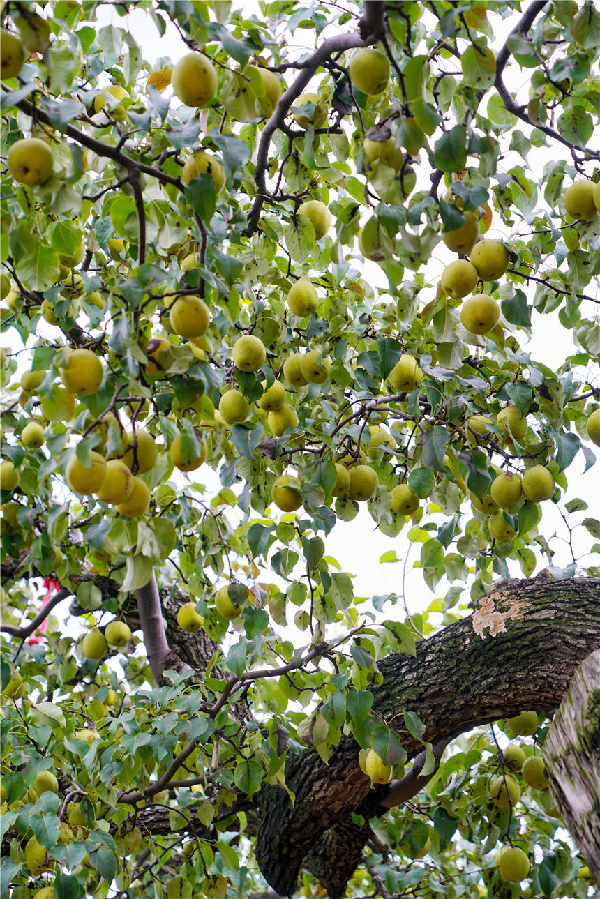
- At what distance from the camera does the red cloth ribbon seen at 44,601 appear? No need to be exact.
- I'd estimate 2.8 m.
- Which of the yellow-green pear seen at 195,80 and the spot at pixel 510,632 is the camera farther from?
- The spot at pixel 510,632 is the farther one.
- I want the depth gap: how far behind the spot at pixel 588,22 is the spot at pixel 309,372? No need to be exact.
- 0.3 m, approximately.
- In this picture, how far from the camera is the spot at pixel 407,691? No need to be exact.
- I'd estimate 2.1 m.
